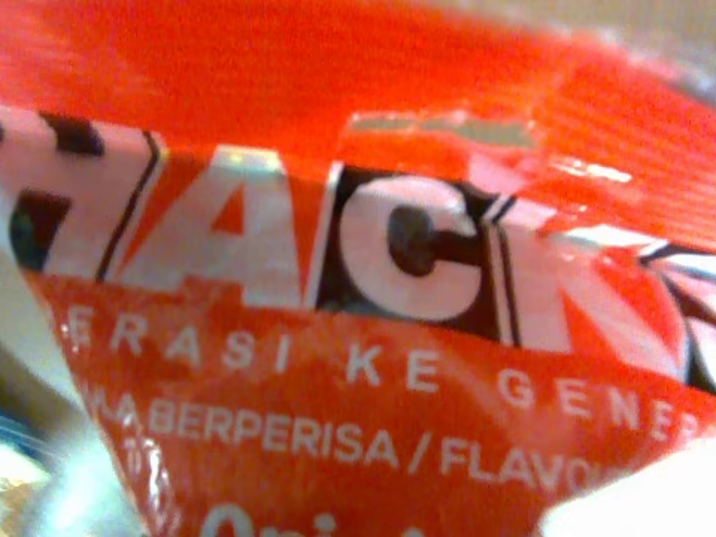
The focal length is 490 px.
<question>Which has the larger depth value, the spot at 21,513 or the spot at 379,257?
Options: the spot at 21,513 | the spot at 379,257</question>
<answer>the spot at 21,513</answer>
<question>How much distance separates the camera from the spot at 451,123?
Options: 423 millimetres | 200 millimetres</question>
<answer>200 millimetres</answer>
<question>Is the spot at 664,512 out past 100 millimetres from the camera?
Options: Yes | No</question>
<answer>Yes</answer>
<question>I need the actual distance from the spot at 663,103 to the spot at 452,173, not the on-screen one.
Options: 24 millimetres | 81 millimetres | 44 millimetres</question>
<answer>81 millimetres</answer>
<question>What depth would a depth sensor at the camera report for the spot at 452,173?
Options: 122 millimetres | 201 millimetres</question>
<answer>201 millimetres</answer>
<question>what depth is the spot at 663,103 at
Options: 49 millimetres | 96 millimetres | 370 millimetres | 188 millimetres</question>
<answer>188 millimetres</answer>
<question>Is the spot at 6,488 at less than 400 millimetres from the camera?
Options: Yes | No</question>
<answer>Yes</answer>
